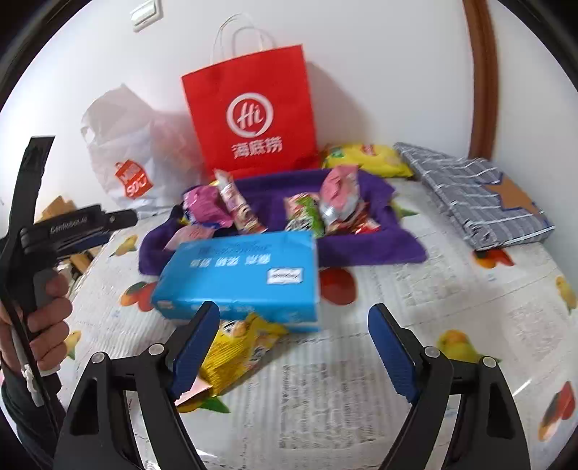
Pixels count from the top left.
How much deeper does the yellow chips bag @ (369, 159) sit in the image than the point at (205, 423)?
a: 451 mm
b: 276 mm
b

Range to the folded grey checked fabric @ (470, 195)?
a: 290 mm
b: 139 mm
a

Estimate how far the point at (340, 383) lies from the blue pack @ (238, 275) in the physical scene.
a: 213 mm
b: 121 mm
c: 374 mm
b

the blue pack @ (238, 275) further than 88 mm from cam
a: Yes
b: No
a

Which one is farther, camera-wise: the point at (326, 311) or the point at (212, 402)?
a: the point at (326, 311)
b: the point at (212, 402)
a

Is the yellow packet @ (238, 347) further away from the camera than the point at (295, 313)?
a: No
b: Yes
a

